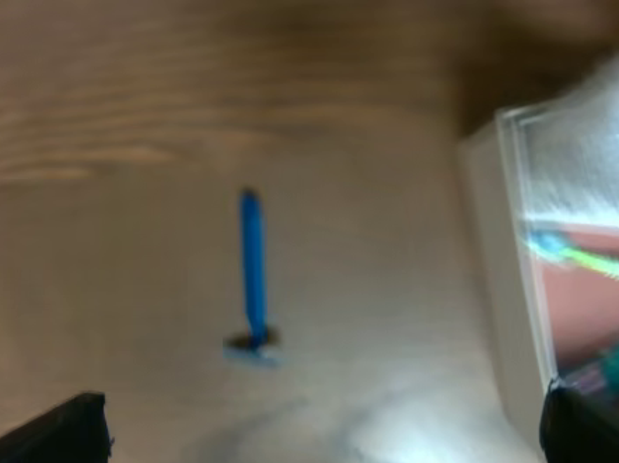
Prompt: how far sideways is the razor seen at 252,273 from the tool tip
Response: Left by 44mm.

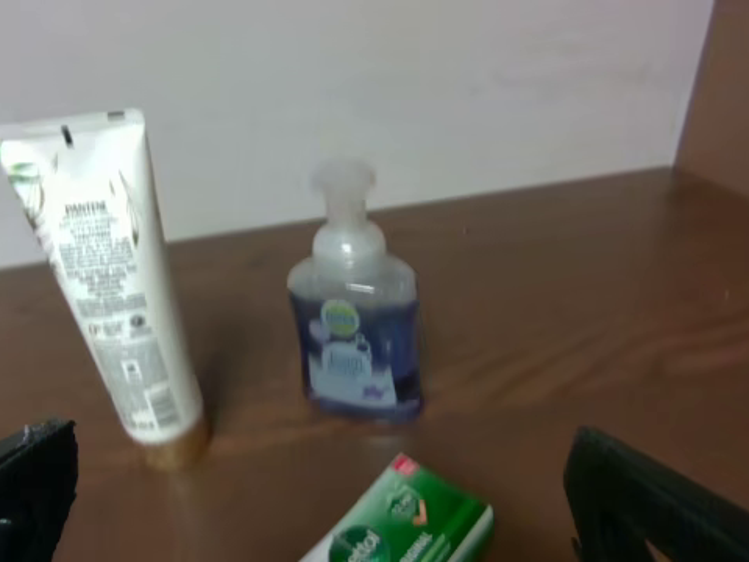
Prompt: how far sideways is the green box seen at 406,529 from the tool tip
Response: Right by 39mm.

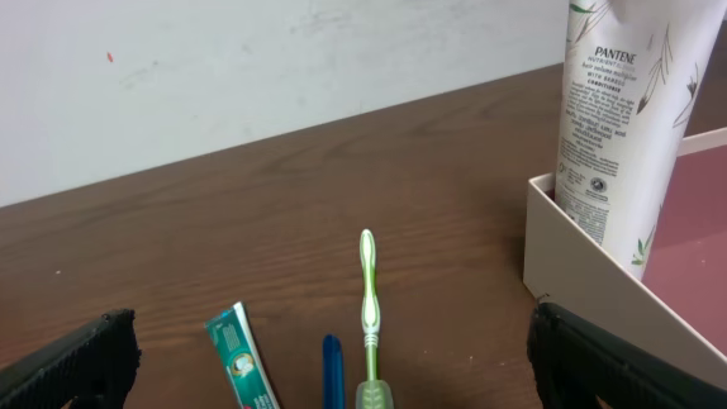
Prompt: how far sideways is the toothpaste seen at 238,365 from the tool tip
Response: Left by 58mm.

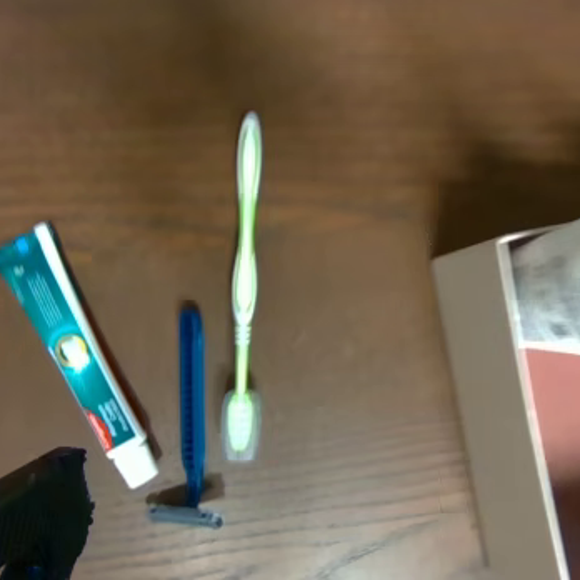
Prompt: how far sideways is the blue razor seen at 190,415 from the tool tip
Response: Left by 81mm.

